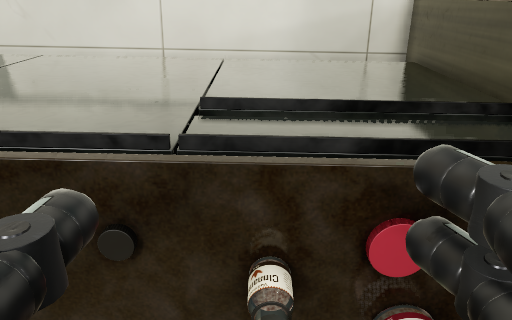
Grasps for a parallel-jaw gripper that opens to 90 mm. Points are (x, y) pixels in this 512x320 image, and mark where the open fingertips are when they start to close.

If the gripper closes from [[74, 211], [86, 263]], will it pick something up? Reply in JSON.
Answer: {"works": false, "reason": "misses"}

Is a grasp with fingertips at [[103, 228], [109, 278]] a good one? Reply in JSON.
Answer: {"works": false, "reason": "finger_hits_object"}

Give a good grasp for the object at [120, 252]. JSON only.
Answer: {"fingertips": [[92, 227], [144, 252]]}

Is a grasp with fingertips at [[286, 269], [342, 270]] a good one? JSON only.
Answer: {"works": false, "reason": "finger_hits_object"}

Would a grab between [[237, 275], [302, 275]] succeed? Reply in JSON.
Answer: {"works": true}

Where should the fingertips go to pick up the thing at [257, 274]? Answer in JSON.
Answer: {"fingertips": [[242, 273], [298, 274]]}

